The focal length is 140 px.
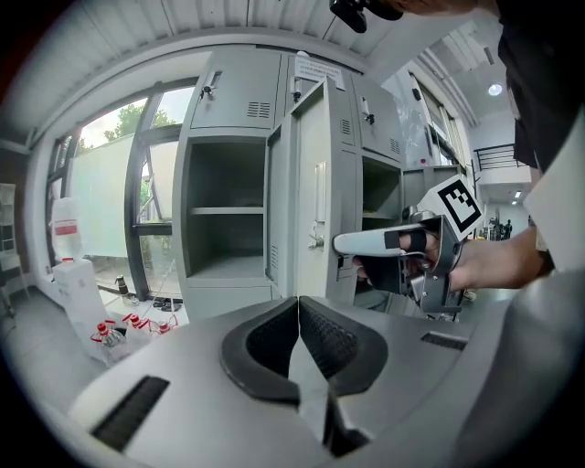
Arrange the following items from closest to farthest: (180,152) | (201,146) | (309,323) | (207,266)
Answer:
(309,323) → (180,152) → (201,146) → (207,266)

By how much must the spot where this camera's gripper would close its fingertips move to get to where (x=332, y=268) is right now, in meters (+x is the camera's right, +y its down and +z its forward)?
(0.043, -0.004, 0.070)

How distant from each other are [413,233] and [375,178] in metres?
0.75

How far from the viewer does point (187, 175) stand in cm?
33.2

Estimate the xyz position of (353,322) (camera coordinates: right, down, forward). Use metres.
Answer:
(0.033, 0.050, 0.065)

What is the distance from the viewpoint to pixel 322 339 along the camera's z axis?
0.249ft

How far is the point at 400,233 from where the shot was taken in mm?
131

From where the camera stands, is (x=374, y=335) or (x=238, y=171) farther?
(x=238, y=171)

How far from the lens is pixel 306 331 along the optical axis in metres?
0.09

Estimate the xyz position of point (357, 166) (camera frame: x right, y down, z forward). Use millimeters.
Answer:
(228, -234, 446)

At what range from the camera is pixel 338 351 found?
6.2 centimetres

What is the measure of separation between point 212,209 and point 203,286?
0.23 metres

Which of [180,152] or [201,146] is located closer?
[180,152]

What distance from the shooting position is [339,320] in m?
0.07

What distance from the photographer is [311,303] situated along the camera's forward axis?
0.300 feet

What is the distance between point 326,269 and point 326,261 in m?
0.01

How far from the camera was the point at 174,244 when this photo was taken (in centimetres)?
32.6

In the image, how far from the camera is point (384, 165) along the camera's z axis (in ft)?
1.63

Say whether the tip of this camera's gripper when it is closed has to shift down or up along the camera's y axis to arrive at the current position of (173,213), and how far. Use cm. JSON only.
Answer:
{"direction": "up", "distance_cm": 10.5}

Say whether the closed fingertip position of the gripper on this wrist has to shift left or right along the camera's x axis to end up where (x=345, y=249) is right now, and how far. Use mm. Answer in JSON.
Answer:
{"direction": "right", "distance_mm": 56}

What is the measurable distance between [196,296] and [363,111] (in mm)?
914

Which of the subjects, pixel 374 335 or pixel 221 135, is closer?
pixel 374 335

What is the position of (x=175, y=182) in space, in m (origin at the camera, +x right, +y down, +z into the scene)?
(-0.341, -0.141, 0.309)

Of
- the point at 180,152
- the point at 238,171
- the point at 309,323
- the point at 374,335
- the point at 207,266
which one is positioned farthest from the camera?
the point at 238,171

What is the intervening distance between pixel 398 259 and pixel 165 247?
150.9cm

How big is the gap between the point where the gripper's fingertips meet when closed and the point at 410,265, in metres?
0.17

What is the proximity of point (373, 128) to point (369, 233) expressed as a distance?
1.892 feet
